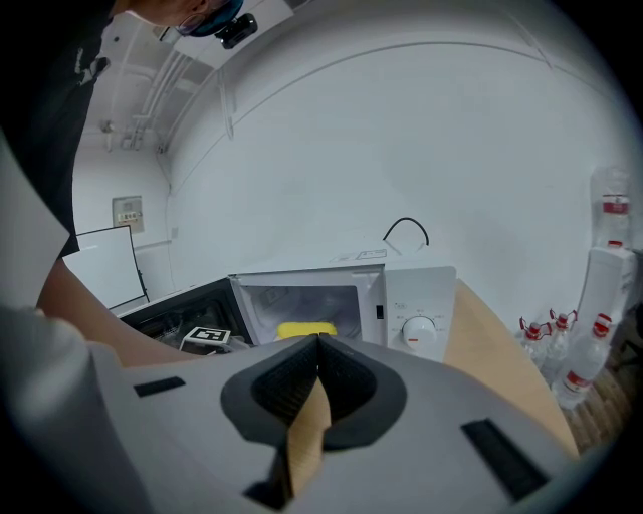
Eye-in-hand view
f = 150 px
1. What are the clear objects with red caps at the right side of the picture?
They are plastic bottles.
2. Tell me how far it is between the control knob at pixel <420, 328> and the spot at pixel <281, 138>. Measure in centimeters.
106.4 centimeters.
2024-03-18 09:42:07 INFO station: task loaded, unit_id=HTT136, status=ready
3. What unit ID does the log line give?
HTT136
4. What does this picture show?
A gripper's-eye view of a room shows an open white microwave with something yellow inside, clear bottles off to the right, and part of a person at the upper left.
5. What is the distance between the camera and the control knob at pixel <420, 328>? Measure in centimeters.
13.8 centimeters.
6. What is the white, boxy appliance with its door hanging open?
It is a microwave oven.
